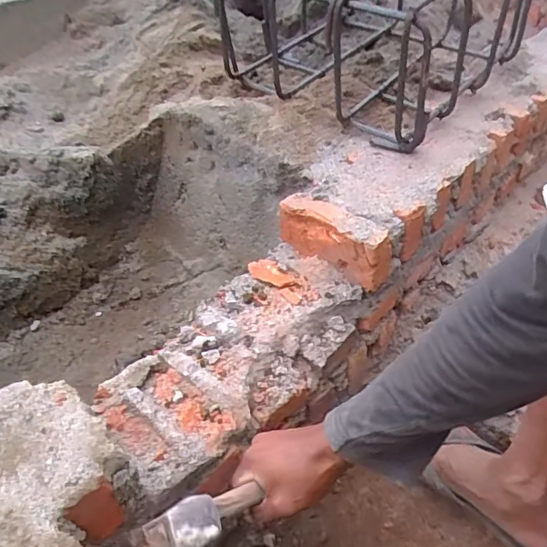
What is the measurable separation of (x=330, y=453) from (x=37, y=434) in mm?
256

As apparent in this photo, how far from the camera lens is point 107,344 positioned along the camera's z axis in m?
0.86

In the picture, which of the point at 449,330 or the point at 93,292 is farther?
the point at 93,292

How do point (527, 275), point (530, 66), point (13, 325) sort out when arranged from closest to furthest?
point (527, 275) < point (13, 325) < point (530, 66)

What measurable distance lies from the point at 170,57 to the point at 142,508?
31.63 inches

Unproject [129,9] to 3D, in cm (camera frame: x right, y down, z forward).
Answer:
(-30.9, -56.7, 109.1)

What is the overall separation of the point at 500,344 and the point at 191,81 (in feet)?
2.45

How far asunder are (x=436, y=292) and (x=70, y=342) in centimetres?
60.4

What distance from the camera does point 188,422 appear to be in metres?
0.53

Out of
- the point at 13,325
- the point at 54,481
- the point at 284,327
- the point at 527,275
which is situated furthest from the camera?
the point at 13,325

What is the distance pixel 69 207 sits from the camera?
2.907ft

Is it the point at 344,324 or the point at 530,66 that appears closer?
the point at 344,324

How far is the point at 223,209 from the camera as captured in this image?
88.4 centimetres

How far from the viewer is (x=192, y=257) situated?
37.10 inches

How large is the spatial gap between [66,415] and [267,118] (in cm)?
54.1

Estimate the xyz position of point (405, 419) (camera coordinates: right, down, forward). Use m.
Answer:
(0.110, 0.122, 0.424)

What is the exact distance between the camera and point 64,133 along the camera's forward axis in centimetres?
93.9

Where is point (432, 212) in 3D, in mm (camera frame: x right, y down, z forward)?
(208, -80, 667)

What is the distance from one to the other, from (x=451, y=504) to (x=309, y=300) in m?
0.32

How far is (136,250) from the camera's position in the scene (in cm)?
98.5

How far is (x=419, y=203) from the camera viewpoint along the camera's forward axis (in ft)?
2.15

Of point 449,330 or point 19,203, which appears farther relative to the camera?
point 19,203

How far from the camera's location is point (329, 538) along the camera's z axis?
63.6 cm
